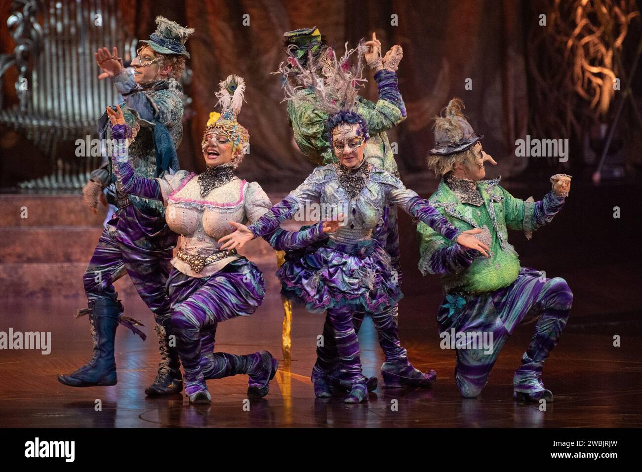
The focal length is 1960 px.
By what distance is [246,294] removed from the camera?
8.64 m

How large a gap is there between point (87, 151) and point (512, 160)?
15.3 feet

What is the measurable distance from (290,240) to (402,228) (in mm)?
7145

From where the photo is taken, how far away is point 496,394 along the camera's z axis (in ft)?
29.3

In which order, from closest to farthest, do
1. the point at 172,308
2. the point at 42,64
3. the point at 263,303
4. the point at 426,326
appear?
the point at 172,308 < the point at 426,326 < the point at 263,303 < the point at 42,64

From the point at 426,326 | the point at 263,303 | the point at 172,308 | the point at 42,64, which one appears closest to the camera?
the point at 172,308

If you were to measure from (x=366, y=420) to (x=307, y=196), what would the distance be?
1368mm

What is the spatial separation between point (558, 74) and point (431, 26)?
1.48m

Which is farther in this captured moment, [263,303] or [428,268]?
[263,303]

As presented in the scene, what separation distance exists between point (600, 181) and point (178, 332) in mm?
9927

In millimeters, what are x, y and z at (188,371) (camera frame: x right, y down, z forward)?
(-570, 583, 8477)

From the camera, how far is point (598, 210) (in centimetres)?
1652

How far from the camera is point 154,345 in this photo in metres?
11.8

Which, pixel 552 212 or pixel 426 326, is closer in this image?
pixel 552 212

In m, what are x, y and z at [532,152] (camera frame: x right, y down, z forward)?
(1.68, -0.66, 15.61)

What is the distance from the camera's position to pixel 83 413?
818cm

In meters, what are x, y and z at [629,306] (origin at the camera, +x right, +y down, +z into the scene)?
(2.24, 0.51, 14.24)

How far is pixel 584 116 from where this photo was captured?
61.4 feet

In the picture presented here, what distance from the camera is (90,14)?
19.4 meters

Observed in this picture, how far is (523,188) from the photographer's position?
17.0 meters

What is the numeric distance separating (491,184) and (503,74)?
1052 centimetres

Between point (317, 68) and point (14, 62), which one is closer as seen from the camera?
point (317, 68)

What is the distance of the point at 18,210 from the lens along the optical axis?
680 inches
